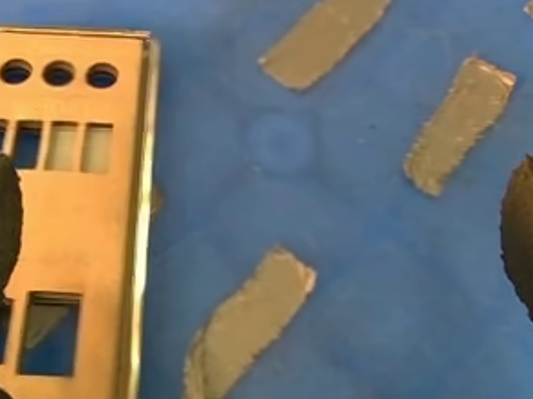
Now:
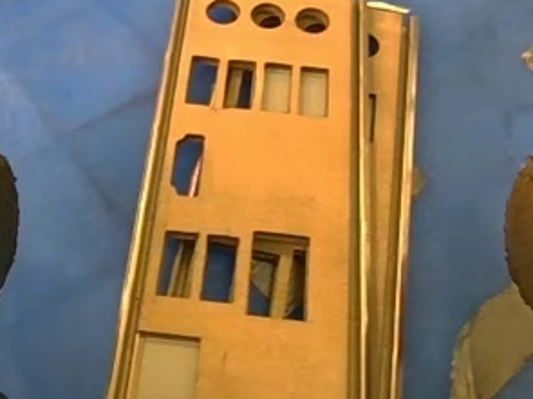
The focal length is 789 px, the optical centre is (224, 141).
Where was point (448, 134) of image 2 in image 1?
[187, 148]
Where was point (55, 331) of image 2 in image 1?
out of view
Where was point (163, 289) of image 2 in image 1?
out of view
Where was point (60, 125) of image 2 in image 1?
out of view
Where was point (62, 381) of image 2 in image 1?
out of view
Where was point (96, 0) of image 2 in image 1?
out of view
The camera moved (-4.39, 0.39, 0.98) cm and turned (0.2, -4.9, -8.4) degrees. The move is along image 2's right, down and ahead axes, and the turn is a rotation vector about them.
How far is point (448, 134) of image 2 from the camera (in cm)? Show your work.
Match in image 1: (187, 148)
Lens distortion: small
Without the rotation = (187, 148) rotated by (-0.2, 4.9, 8.4) degrees = (253, 150)
Parallax in x = 253 - 448 = -195 px
Pixels from centre = 253 - 224 = 29 px
Depth = (focal length * move right - pixels from centre * move ahead) / parallax = (789 * (-4.39) - 29 * 0.98) / (-195) = (-3463.71 - 28.42) / (-195) = -3492.13 / (-195) = 17.9 cm
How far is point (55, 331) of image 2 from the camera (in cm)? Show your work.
Match in image 1: out of view, so can't triangulate
Depth by eye: about 15.1 cm
